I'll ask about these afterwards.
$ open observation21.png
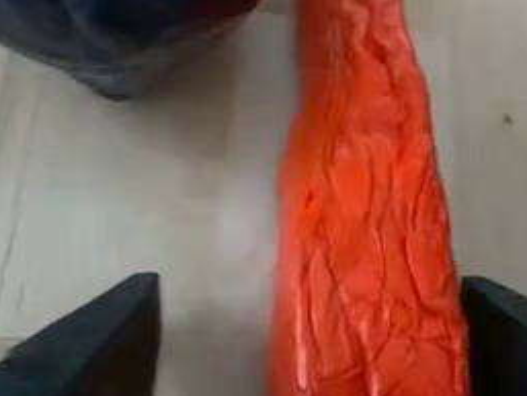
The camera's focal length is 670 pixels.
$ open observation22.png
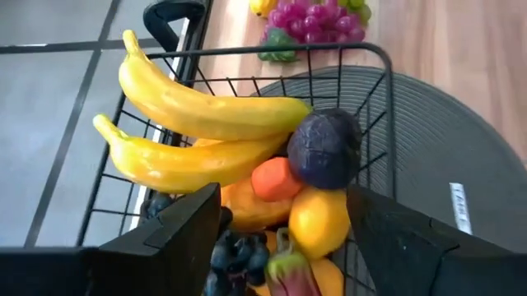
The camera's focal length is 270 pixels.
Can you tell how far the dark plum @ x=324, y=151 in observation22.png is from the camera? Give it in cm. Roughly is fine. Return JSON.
{"value_cm": 18}

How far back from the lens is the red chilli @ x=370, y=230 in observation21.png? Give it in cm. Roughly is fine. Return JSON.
{"value_cm": 9}

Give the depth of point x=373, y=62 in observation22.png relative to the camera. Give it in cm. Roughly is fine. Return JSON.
{"value_cm": 32}

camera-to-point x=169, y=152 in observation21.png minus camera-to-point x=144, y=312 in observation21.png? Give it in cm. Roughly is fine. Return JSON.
{"value_cm": 3}

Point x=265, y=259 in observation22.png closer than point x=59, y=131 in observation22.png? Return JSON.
{"value": true}

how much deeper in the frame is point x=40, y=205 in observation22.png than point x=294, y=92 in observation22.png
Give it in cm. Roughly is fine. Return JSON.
{"value_cm": 112}

